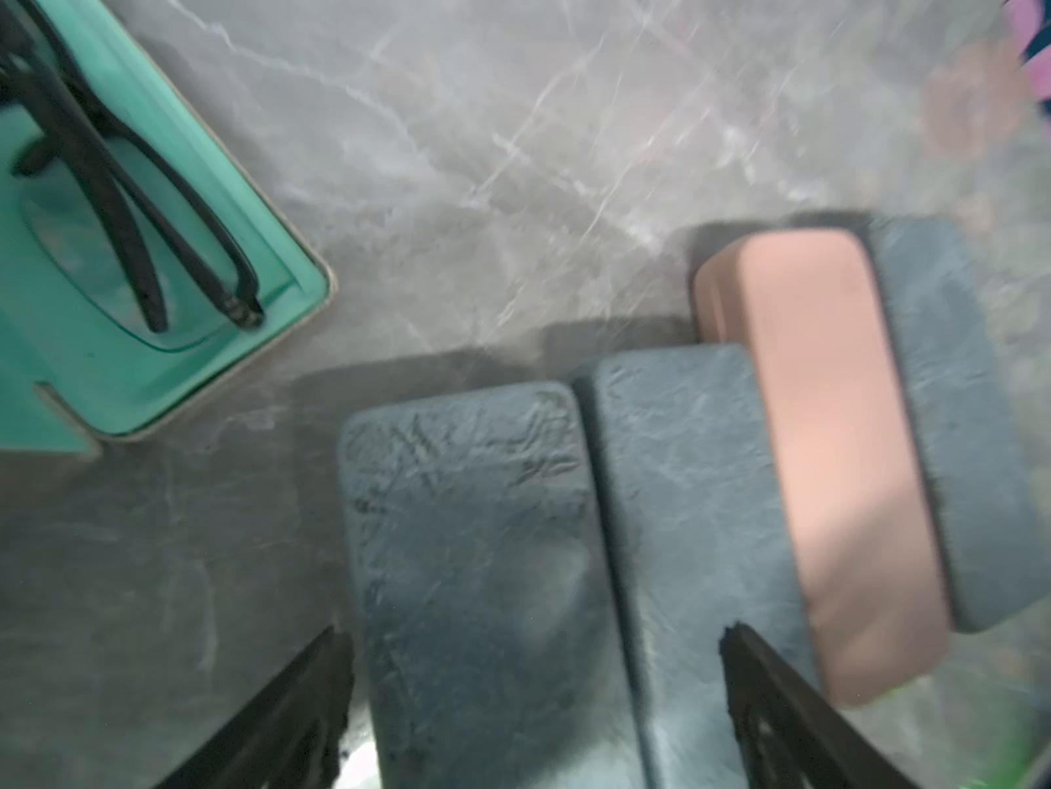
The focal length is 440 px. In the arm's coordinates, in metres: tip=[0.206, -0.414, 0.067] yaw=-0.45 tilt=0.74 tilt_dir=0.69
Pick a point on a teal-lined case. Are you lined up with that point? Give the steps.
Teal-lined case: at (73, 356)
Spot straight below the gripper: (519, 619)
Gap right in the image ≈ -0.110 m
Gap up in the image ≈ 0.062 m
Image right, in the arm's axes = (cos(yaw), sin(yaw)) = (cos(-0.45), sin(-0.45)) = (0.900, -0.435)
Image up, in the arm's axes = (-sin(yaw), cos(yaw)) = (0.435, 0.900)
Move = gap right × image right + gap up × image up = -0.110 × (0.900, -0.435) + 0.062 × (0.435, 0.900) = (-0.072, 0.104) m
Goal = tip + move = (0.206, -0.414) + (-0.072, 0.104) = (0.134, -0.310) m
Length of the move = √((-0.072)² + 0.104²) = 0.126 m
Lined up (within 0.02 m)? 0.126 ≥ 0.02, so no
